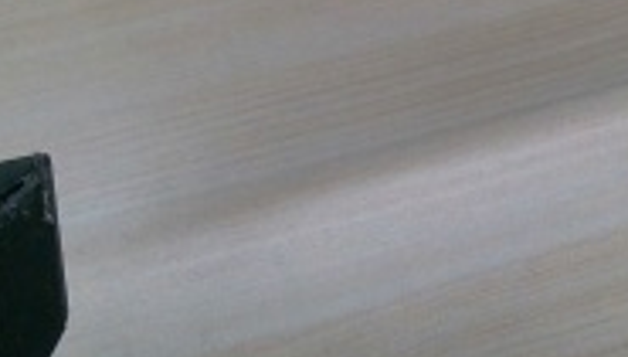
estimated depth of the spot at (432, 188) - 154 millimetres
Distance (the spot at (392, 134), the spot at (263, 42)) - 38 millimetres
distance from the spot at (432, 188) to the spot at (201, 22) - 68 millimetres
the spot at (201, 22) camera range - 175 millimetres
